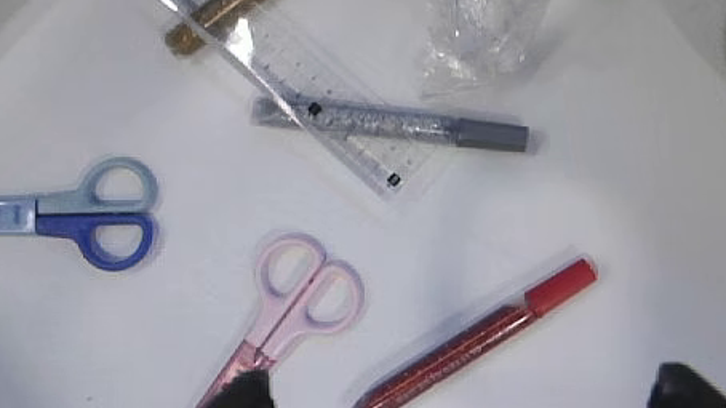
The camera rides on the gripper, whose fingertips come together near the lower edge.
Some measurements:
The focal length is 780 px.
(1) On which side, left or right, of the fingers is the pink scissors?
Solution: left
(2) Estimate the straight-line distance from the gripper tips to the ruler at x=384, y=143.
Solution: 26 cm
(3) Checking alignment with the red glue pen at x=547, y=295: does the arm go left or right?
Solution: right
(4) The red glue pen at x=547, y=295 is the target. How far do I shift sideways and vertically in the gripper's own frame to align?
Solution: 4 cm right, then 10 cm down
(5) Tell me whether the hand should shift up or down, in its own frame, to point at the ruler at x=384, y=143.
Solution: down
